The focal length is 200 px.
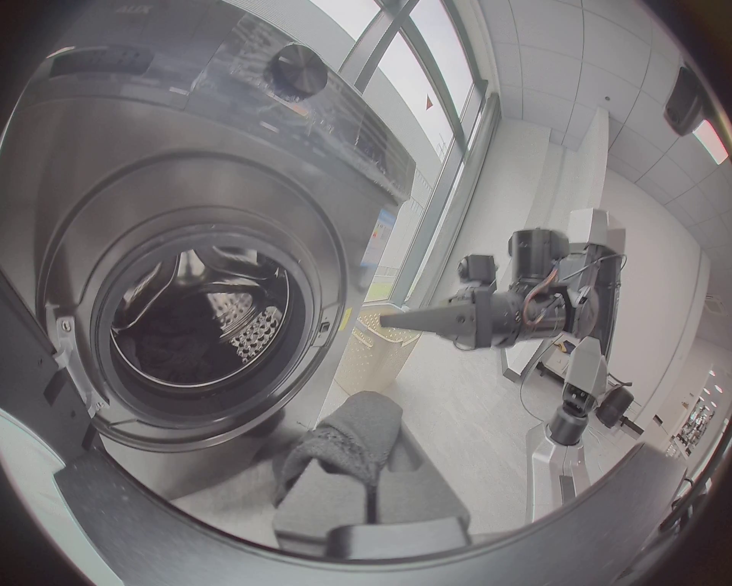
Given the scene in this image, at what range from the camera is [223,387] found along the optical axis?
312 millimetres

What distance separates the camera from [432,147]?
140.6cm

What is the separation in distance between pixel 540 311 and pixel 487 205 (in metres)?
2.268

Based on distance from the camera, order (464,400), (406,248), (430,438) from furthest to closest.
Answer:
(406,248)
(464,400)
(430,438)

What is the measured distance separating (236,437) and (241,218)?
1.345ft

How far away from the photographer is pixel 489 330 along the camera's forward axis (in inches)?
5.85

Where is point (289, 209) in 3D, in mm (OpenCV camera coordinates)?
(-90, -98, 215)

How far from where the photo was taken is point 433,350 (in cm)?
154.7

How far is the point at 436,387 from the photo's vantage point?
3.595ft

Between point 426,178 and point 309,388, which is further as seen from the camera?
point 426,178

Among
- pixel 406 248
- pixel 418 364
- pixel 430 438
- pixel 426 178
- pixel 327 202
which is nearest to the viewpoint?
pixel 327 202

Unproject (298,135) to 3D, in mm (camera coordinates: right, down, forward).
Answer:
(-69, -163, 165)

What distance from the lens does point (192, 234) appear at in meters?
0.145

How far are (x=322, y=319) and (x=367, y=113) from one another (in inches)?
13.64

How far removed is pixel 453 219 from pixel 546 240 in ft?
6.715

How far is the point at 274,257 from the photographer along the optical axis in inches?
9.04

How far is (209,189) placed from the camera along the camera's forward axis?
0.139 m

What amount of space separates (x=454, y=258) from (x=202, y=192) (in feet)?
7.545

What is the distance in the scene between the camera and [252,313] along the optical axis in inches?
22.11

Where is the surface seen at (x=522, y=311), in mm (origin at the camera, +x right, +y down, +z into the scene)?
(153, 19, 163)

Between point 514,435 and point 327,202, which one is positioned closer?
point 327,202

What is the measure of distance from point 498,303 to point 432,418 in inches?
36.38

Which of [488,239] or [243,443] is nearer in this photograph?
[243,443]
